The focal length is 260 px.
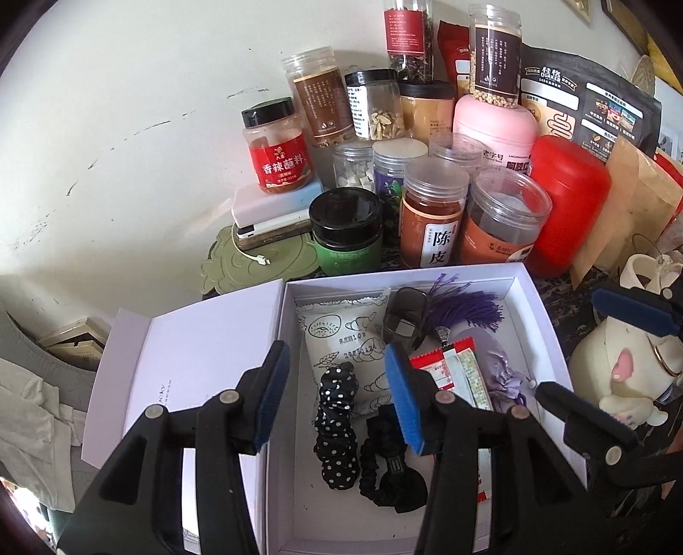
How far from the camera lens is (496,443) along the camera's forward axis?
59 millimetres

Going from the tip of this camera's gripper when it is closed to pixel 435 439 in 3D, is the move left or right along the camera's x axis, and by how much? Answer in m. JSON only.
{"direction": "right", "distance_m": 0.029}

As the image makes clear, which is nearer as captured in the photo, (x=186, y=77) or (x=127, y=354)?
(x=186, y=77)

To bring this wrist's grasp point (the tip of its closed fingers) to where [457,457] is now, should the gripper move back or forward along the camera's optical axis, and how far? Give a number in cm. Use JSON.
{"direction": "back", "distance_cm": 8.1}

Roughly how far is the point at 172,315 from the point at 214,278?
0.251 ft

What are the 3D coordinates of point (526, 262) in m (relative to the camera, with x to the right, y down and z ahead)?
(0.229, -0.015, 0.258)

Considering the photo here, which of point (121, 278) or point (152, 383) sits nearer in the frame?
point (152, 383)

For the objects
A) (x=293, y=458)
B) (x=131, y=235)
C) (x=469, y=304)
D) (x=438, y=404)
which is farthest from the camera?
(x=131, y=235)

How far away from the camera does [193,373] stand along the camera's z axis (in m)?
0.195

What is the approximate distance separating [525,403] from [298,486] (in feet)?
0.658

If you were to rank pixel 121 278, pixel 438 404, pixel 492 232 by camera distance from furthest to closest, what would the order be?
pixel 121 278 > pixel 492 232 > pixel 438 404

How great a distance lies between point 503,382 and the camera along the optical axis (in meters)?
0.166

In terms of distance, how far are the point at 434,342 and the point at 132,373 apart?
0.351m

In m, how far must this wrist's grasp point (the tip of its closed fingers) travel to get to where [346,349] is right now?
0.063

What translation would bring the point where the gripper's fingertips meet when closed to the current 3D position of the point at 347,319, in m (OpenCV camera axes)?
(0.008, -0.001, 0.069)

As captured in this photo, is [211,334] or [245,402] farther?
[211,334]

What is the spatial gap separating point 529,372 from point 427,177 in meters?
0.204

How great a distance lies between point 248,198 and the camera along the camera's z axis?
12.36 inches

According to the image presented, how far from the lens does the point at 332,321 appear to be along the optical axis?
204mm

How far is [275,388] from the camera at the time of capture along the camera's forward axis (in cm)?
9.0

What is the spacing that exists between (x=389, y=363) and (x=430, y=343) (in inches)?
5.24

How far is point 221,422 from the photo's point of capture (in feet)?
0.205

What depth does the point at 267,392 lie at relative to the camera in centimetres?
8.2

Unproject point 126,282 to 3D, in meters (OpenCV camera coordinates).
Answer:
(-0.419, 0.016, 0.398)

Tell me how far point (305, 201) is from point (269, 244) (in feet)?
0.253

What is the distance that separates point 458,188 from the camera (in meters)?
0.198

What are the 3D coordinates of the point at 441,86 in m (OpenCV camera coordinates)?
(0.127, -0.230, 0.240)
